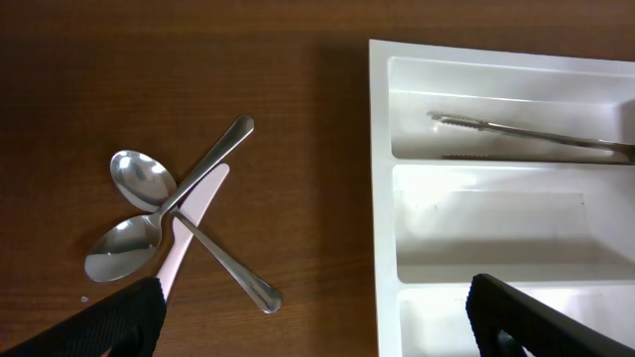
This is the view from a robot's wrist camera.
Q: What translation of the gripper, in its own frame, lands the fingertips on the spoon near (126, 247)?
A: Left by 16.0 centimeters, down by 9.6 centimeters and forward by 14.4 centimeters
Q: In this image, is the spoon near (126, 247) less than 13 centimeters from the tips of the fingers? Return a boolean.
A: False
